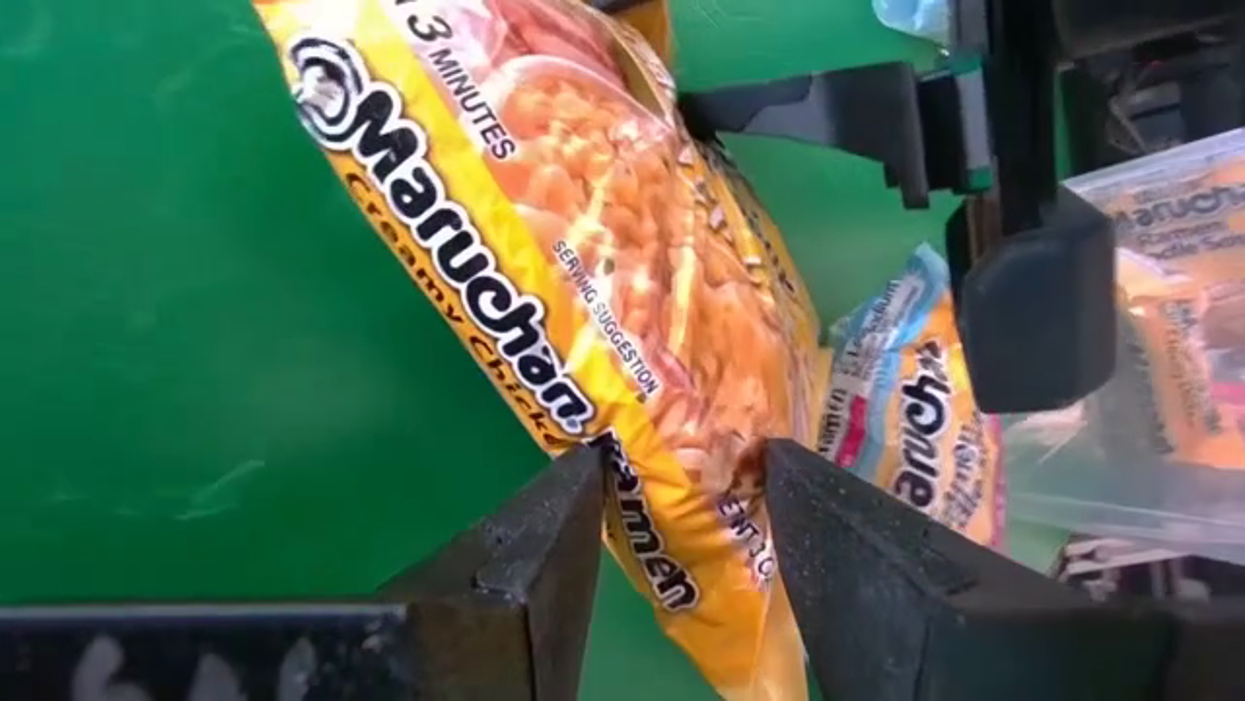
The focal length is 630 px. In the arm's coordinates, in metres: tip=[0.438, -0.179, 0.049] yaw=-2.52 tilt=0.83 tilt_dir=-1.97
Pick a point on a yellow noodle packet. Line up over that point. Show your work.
Yellow noodle packet: at (584, 293)
Where the gripper would land: (686, 466)
Offset right in the picture ≈ -0.021 m
Offset up in the picture ≈ 0.029 m
Picture right, in the arm's axes = (cos(yaw), sin(yaw)) = (cos(-2.52), sin(-2.52)) = (-0.813, -0.582)
Picture up, in the arm's axes = (-sin(yaw), cos(yaw)) = (0.582, -0.813)
Move = offset right × picture right + offset up × picture up = -0.021 × (-0.813, -0.582) + 0.029 × (0.582, -0.813) = (0.034, -0.011) m
Target = tip + move = (0.438, -0.179) + (0.034, -0.011) = (0.472, -0.190) m
Length of the move = √(0.034² + (-0.011)²) = 0.036 m
Lined up before the move (within 0.02 m)? 0.036 ≥ 0.02, so no
